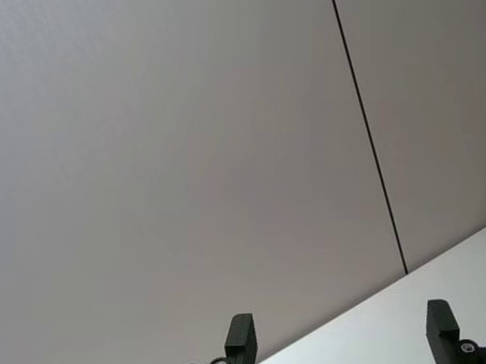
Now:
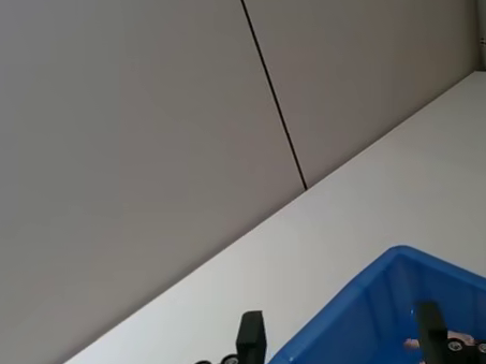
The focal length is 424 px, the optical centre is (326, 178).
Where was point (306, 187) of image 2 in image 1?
[406, 271]
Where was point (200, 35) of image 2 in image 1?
[322, 132]
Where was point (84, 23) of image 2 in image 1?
[235, 123]
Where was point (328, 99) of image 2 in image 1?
[432, 189]
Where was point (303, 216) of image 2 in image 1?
[401, 300]
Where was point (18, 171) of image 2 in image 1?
[172, 237]
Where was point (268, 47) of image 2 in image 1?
[380, 142]
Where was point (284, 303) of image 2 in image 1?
out of view
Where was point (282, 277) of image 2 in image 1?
[377, 359]
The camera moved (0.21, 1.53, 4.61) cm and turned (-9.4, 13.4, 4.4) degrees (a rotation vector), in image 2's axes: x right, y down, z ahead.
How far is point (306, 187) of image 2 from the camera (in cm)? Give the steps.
Match in image 1: (406, 271)
Lens distortion: small
With the camera's turn undone = (406, 271) rotated by (9.4, -13.4, -4.4) degrees = (309, 196)
Shift in y = 196 - 187 = 9 px, too small to triangulate
Depth by eye: about 58.5 cm
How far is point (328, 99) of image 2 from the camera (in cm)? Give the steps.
Match in image 1: (432, 189)
Lens distortion: small
With the camera's turn undone = (432, 189) rotated by (9.4, -13.4, -4.4) degrees = (329, 115)
Shift in y = 115 - 99 = 16 px
Pixels from centre = 115 - 178 = -63 px
Depth = (focal length * move down - pixels from centre * move ahead) / shift = (424 * 1.53 - (-63) * 4.61) / 16 = (648.72 - (-290.43)) / 16 = 939.15 / 16 = 58.7 cm
